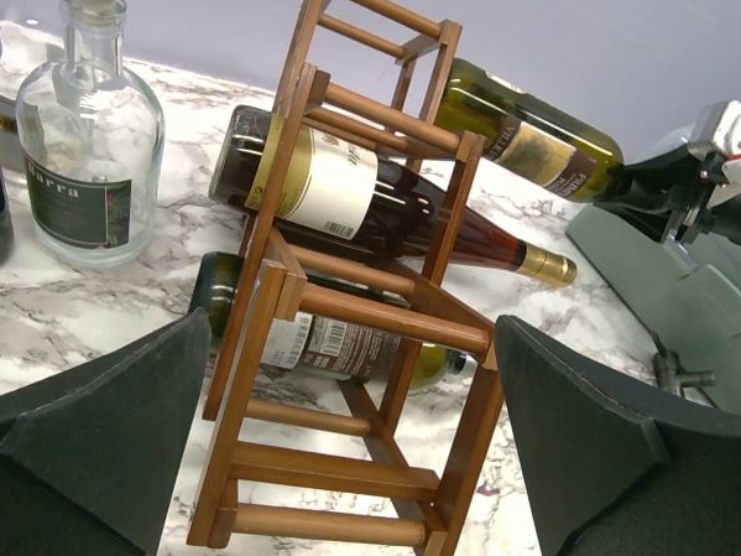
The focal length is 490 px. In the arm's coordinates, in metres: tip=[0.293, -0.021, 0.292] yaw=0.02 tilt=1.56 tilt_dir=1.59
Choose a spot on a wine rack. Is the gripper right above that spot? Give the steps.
Wine rack: at (431, 503)
Going straight down, the gripper lands at: (258, 451)
Gap right in the image ≈ 0.095 m
Gap up in the image ≈ -0.015 m
Image right, in the arm's axes = (cos(yaw), sin(yaw)) = (cos(0.02), sin(0.02)) = (1.000, 0.020)
Image up, in the arm's axes = (-sin(yaw), cos(yaw)) = (-0.020, 1.000)
Move = gap right · image right + gap up · image up = 0.095 · (1.000, 0.020) + (-0.015) · (-0.020, 1.000) = (0.095, -0.013) m
Target = tip + move = (0.293, -0.021) + (0.095, -0.013) = (0.388, -0.034) m
Length of the move = √(0.095² + (-0.013)²) = 0.096 m
Lined up (within 0.02 m)? 0.096 ≥ 0.02, so no
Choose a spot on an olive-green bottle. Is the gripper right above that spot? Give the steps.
Olive-green bottle: at (321, 346)
Going straight down, the gripper lands at: (258, 451)
Gap right in the image ≈ 0.043 m
Gap up in the image ≈ 0.097 m
Image right, in the arm's axes = (cos(yaw), sin(yaw)) = (cos(0.02), sin(0.02)) = (1.000, 0.020)
Image up, in the arm's axes = (-sin(yaw), cos(yaw)) = (-0.020, 1.000)
Move = gap right · image right + gap up · image up = 0.043 · (1.000, 0.020) + 0.097 · (-0.020, 1.000) = (0.041, 0.098) m
Target = tip + move = (0.293, -0.021) + (0.041, 0.098) = (0.334, 0.077) m
Length of the move = √(0.041² + 0.098²) = 0.106 m
Lined up (within 0.02 m)? 0.106 ≥ 0.02, so no
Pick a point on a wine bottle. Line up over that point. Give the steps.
Wine bottle: at (537, 141)
Going straight down, the gripper lands at: (258, 451)
Gap right in the image ≈ 0.209 m
Gap up in the image ≈ 0.300 m
Image right, in the arm's axes = (cos(yaw), sin(yaw)) = (cos(0.02), sin(0.02)) = (1.000, 0.020)
Image up, in the arm's axes = (-sin(yaw), cos(yaw)) = (-0.020, 1.000)
Move = gap right · image right + gap up · image up = 0.209 · (1.000, 0.020) + 0.300 · (-0.020, 1.000) = (0.203, 0.304) m
Target = tip + move = (0.293, -0.021) + (0.203, 0.304) = (0.496, 0.283) m
Length of the move = √(0.203² + 0.304²) = 0.366 m
Lined up already (within 0.02 m)? 0.366 ≥ 0.02, so no
